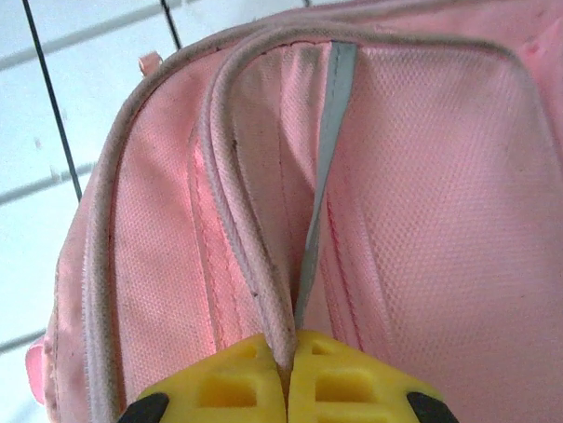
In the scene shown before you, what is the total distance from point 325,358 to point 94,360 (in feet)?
0.181

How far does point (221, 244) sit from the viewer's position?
4.18 inches

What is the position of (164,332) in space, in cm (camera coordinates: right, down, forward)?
(-3.1, 3.2, 9.7)

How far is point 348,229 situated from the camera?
12.7 centimetres

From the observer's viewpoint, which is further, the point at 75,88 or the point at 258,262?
the point at 75,88

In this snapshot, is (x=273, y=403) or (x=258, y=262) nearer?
(x=273, y=403)

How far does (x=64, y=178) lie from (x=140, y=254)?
0.198 m

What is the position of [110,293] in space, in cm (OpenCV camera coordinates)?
(-4.5, 2.1, 9.4)

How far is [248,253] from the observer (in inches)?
3.40

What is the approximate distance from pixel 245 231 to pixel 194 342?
1.40 inches

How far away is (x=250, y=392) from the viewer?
0.069 m

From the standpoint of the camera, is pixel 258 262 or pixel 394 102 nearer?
pixel 258 262

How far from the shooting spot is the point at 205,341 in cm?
9.8

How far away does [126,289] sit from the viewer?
9.7 centimetres

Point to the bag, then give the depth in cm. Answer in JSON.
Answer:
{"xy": [424, 177], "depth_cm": 13.6}

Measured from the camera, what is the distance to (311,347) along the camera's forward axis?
0.080m

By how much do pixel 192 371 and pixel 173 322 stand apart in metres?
0.030

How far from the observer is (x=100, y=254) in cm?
9.7
